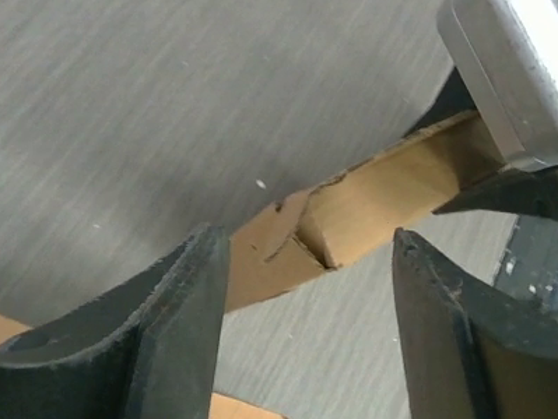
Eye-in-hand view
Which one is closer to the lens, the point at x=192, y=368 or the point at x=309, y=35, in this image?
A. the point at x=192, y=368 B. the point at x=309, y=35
A.
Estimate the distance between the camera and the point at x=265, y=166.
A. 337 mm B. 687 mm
A.
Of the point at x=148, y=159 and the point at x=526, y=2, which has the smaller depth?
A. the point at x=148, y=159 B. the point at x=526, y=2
B.
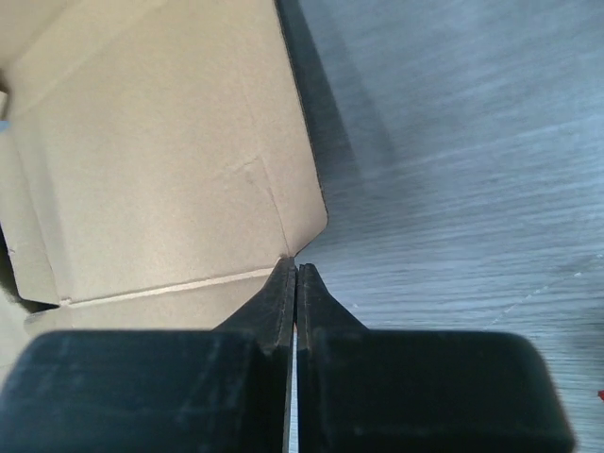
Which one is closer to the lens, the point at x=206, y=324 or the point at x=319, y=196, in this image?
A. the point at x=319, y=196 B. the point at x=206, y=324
A.
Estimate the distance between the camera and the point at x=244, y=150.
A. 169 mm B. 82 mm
A.
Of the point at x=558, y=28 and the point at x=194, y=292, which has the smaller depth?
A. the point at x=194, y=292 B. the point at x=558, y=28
B.
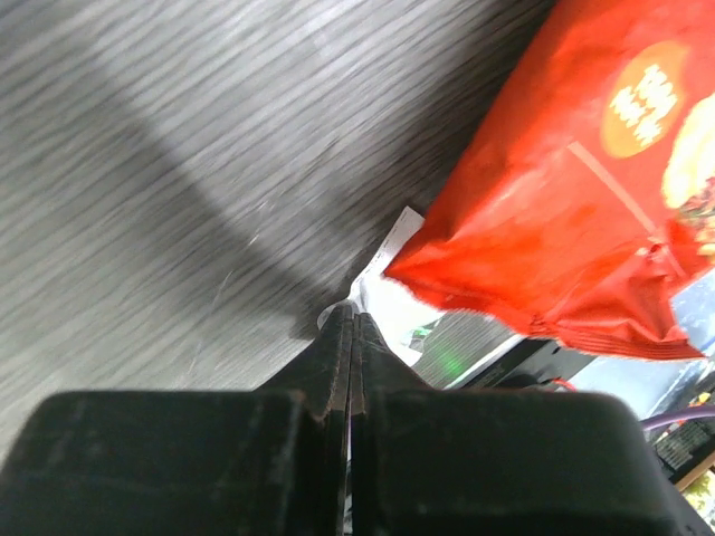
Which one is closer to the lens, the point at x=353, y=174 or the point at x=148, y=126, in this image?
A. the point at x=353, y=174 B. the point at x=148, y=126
B.
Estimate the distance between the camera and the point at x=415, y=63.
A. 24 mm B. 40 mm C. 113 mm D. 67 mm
C.
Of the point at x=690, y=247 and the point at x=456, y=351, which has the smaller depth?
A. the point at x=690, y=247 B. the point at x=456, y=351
A.
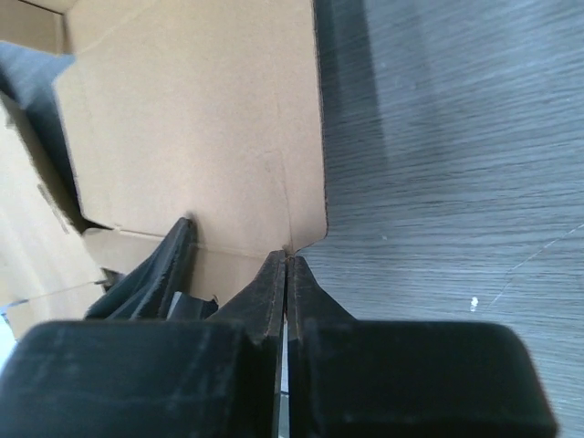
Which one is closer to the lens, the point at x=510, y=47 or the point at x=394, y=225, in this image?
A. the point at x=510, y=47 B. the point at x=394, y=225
A.
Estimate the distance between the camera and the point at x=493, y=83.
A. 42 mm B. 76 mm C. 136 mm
C.
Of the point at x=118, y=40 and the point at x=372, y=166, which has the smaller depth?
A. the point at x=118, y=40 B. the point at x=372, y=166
B.
